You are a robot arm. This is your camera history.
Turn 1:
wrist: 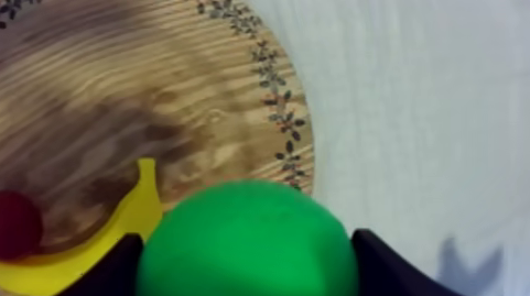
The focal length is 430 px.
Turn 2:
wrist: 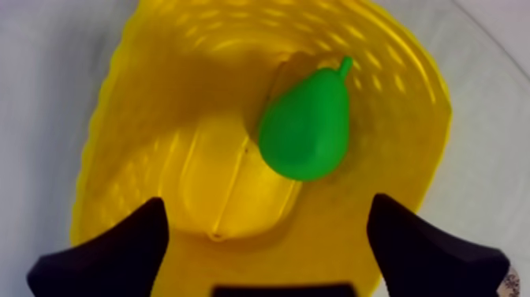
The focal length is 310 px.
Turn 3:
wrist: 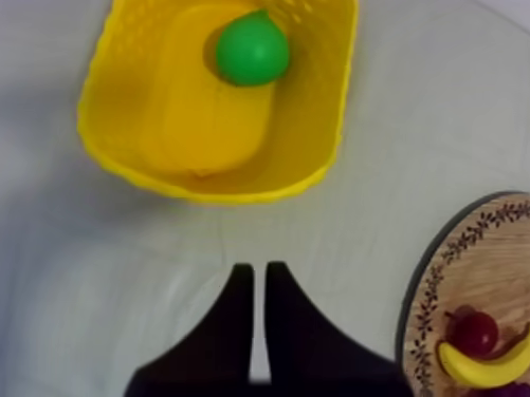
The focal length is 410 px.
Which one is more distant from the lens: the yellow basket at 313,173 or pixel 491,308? Pixel 491,308
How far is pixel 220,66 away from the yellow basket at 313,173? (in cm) About 14.6 centimetres
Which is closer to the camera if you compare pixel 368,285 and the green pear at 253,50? The green pear at 253,50
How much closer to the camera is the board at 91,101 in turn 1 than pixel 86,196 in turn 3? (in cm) 8.8 centimetres
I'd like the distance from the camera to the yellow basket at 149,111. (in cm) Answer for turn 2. About 19.0 centimetres
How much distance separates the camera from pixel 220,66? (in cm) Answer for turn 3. About 36.0 centimetres
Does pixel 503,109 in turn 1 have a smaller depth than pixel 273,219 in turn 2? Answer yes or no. No
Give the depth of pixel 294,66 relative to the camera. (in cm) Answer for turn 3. About 38.8 centimetres
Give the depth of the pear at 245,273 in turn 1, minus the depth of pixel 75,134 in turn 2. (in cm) -13.2 centimetres
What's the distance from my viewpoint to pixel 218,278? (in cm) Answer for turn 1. About 10.6 centimetres
